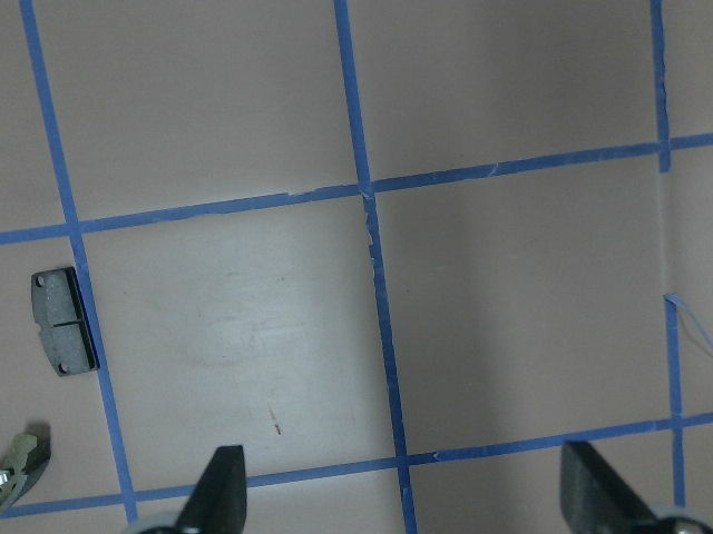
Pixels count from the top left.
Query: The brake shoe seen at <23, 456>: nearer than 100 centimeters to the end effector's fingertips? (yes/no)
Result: yes
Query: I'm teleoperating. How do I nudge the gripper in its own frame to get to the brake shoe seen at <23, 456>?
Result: left by 28.9 centimeters; down by 12.5 centimeters; forward by 24.5 centimeters
